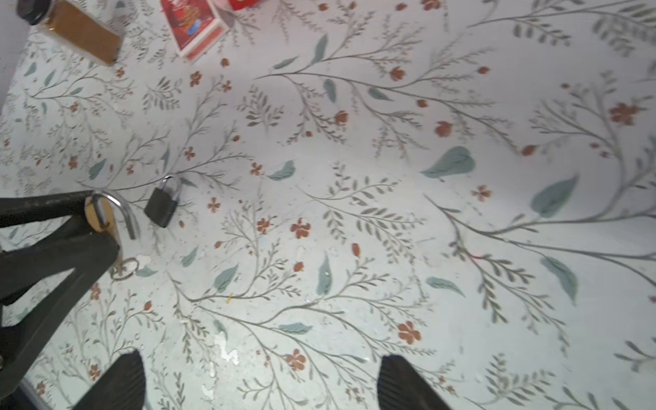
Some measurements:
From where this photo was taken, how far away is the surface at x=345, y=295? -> around 27.9 centimeters
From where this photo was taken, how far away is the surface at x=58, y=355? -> around 36.1 centimeters
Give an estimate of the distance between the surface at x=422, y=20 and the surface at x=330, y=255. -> around 19.1 centimeters
